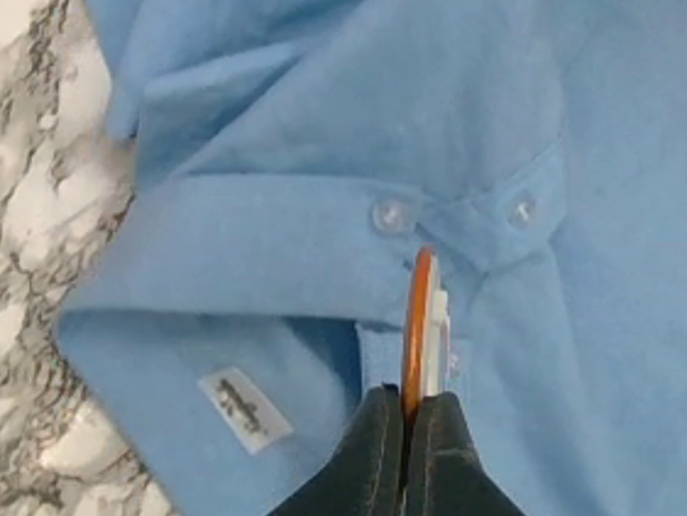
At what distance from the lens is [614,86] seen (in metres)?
0.391

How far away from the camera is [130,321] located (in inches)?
12.77

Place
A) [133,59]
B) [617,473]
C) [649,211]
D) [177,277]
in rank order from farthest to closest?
[649,211]
[617,473]
[133,59]
[177,277]

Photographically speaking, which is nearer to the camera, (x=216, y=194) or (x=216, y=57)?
(x=216, y=194)

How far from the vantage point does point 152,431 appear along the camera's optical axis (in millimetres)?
330

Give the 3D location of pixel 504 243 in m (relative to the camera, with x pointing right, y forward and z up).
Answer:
(0.056, 0.329, 0.005)

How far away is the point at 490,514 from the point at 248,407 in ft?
0.771

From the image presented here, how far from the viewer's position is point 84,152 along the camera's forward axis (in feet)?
1.148

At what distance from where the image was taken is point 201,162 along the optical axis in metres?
0.306

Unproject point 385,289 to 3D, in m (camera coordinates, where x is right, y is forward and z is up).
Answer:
(0.014, 0.304, -0.010)

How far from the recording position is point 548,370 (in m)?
0.345

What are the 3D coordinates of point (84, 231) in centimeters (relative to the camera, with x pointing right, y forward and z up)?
(-8.9, 34.6, 0.9)

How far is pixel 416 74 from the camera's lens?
0.305 m

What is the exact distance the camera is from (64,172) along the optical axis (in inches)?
13.68

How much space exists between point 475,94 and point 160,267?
11.4 centimetres

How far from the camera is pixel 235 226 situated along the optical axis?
300 millimetres

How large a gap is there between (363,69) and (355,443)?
7.82 inches

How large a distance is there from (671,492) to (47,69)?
0.915ft

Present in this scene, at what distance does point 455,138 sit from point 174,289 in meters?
0.102

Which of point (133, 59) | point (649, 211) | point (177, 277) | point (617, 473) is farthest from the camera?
point (649, 211)

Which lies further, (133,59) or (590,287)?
(590,287)

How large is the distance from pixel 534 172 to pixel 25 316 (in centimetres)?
18.0

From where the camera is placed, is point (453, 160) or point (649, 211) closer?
point (453, 160)
